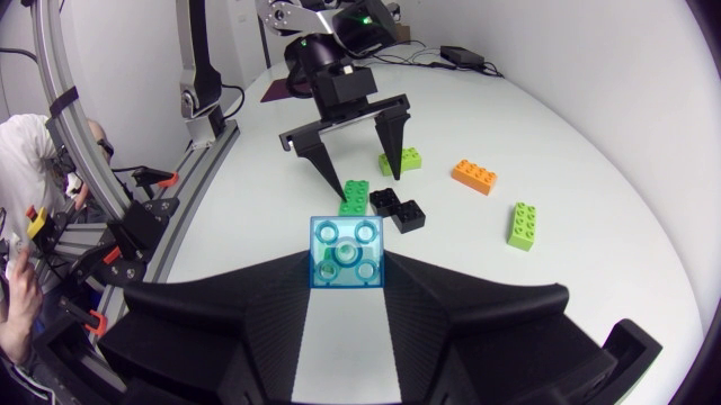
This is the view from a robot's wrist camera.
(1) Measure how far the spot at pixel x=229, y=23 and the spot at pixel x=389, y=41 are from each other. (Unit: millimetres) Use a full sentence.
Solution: The segment joining the spot at pixel x=229, y=23 and the spot at pixel x=389, y=41 has a length of 2850 mm.
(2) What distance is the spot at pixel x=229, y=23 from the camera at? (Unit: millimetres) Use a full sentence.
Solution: Judging by eye, the spot at pixel x=229, y=23 is 2116 mm from the camera.
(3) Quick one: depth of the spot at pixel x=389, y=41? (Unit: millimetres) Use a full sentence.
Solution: The distance from the camera to the spot at pixel x=389, y=41 is 229 mm.
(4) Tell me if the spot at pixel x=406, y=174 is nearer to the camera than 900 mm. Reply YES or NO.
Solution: YES
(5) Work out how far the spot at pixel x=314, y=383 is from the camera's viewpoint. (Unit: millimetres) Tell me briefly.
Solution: The depth of the spot at pixel x=314, y=383 is 175 mm.
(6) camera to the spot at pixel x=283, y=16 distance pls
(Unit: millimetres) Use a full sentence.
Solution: The camera is separated from the spot at pixel x=283, y=16 by 235 mm.
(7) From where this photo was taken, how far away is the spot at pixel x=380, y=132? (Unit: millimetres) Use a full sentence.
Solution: The distance between the lens and the spot at pixel x=380, y=132 is 304 mm.
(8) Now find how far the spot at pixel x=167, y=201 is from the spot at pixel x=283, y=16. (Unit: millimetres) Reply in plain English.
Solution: Straight-line distance, the spot at pixel x=283, y=16 to the spot at pixel x=167, y=201: 298 mm.
